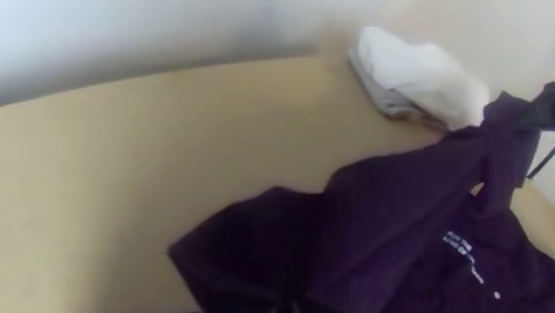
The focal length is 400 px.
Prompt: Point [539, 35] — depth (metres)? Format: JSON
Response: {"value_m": 1.570}

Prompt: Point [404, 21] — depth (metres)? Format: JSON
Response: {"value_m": 1.268}

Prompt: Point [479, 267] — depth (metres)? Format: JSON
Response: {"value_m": 0.435}

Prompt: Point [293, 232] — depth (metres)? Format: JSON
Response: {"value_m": 0.139}

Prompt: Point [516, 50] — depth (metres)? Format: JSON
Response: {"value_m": 1.667}

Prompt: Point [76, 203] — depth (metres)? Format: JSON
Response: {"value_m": 0.303}

